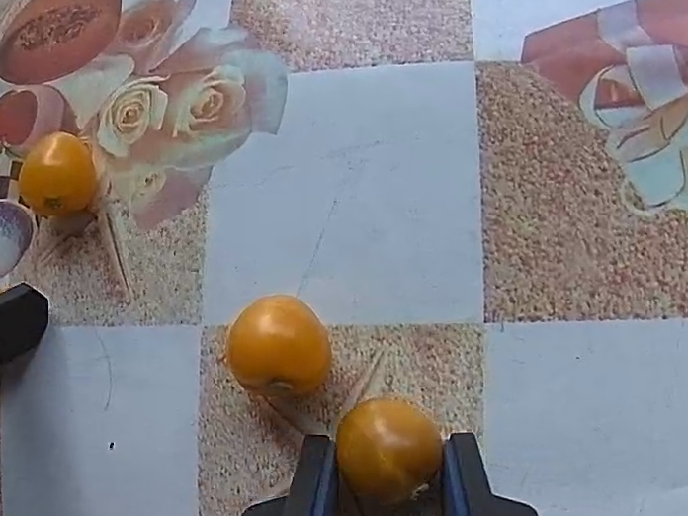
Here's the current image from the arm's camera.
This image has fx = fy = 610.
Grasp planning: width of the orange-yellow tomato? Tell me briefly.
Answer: To fit around the orange-yellow tomato, the fingers should spread 0.8 in.
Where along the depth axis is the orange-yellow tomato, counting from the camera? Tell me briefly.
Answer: The camera is separated from the orange-yellow tomato by 4.5 in.
